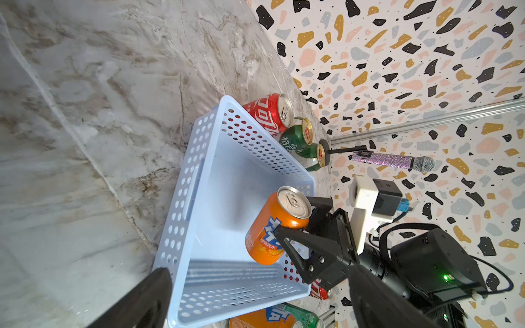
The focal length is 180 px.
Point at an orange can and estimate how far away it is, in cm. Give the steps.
Pixel: (287, 208)
Edge pixels: (250, 255), (302, 193)
Apparent size = √((302 - 250)² + (255 - 193)²) = 81 px
Physical size ≈ 11.0 cm
Depth = focal length × physical size / apparent size = 180 × 11.0 / 81 = 24.4 cm
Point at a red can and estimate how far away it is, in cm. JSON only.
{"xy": [270, 110], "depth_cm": 29.2}
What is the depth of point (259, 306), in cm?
25.7
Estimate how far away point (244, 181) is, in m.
0.38
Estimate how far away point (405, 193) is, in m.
0.76
